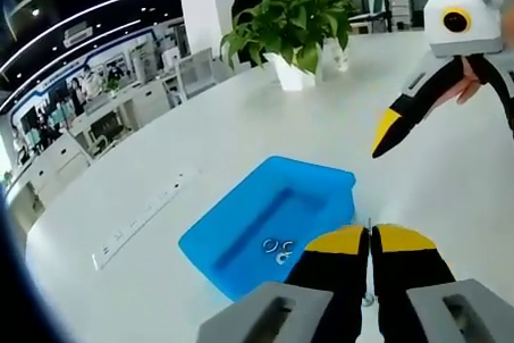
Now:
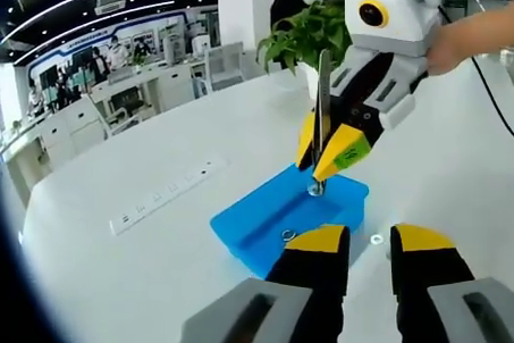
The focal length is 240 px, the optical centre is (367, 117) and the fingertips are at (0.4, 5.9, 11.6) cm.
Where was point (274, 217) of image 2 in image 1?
[252, 226]
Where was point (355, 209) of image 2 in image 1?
[342, 202]
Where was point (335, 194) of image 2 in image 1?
[317, 188]
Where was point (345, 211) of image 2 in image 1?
[330, 206]
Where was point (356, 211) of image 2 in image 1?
[344, 204]
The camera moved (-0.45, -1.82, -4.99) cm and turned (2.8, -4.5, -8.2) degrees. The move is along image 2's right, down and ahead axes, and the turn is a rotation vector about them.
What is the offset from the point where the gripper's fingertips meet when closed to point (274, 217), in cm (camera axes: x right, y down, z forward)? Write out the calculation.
In image 1: (252, 226)
Lens distortion: too large to triangulate
Depth by eye ≈ 28.8 cm
Right of the camera ≈ -12.7 cm
Down from the camera ≈ 13.5 cm
From the fingertips = (right, down, depth) - fingertips = (-12.7, 13.5, 28.8) - (0.4, 5.9, 11.6) = (-13.1, 7.6, 17.2) cm
Between the fingers? no
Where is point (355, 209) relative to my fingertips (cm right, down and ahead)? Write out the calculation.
In image 1: (342, 202)
Lens distortion: small
With the camera's turn undone = (342, 202) rotated by (-2.8, 4.5, 8.2) degrees = (348, 212)
Disparity in x = 348 - 355 = -7 px, too small to triangulate
Depth by eye ≈ 26.7 cm
Right of the camera ≈ -1.4 cm
Down from the camera ≈ 10.8 cm
From the fingertips = (right, down, depth) - fingertips = (-1.4, 10.8, 26.7) - (0.4, 5.9, 11.6) = (-1.8, 4.9, 15.1) cm
Between the fingers? no
